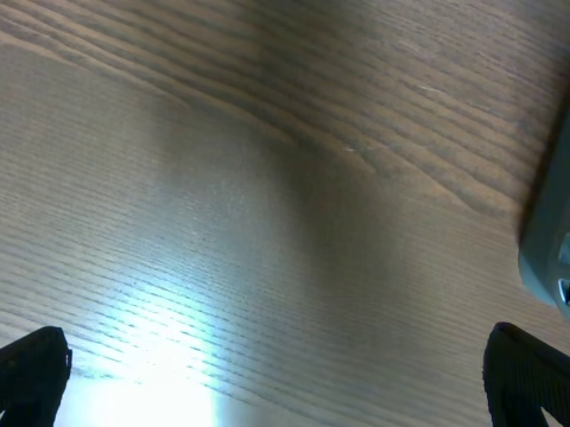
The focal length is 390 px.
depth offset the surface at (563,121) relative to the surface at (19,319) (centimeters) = 7.5
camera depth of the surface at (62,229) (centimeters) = 23.6
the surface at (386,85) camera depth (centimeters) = 27.8
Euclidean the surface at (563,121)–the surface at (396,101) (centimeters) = 13.5
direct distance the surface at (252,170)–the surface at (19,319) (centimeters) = 18.0
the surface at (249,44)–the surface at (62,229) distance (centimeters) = 17.3
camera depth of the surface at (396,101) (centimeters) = 28.0
